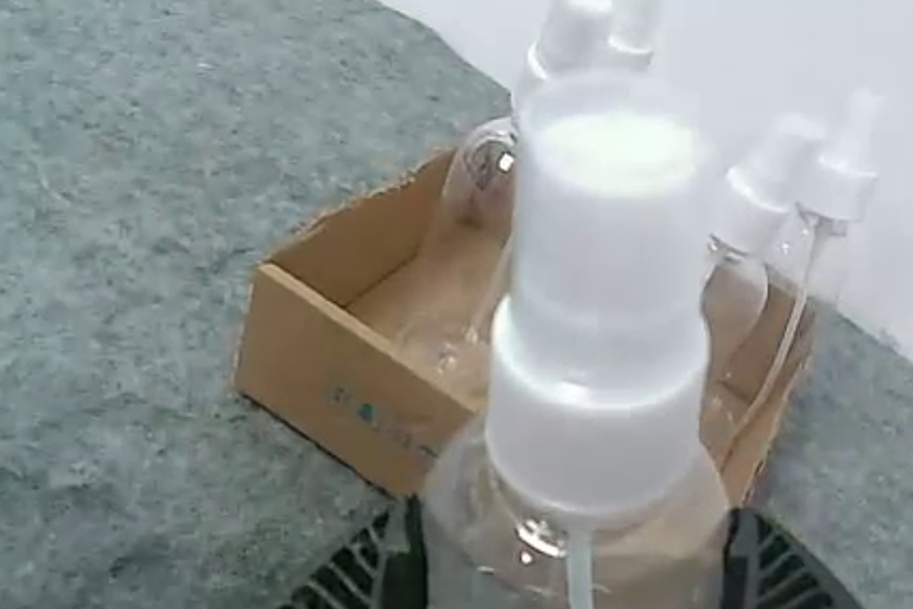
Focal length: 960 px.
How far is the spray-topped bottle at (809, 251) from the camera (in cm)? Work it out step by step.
Physical size ≈ 12.1 cm
Edge pixels: (758, 408), (863, 89)
Size in pixels = sqrt((863 - 758)^2 + (408 - 89)^2) = 336 px
Distance from the camera = focal length * physical size / size in pixels = 960 * 12.1 / 336 = 34.6 cm
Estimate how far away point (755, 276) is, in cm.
30.3
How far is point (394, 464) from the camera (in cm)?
29.4
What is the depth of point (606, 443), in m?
0.102
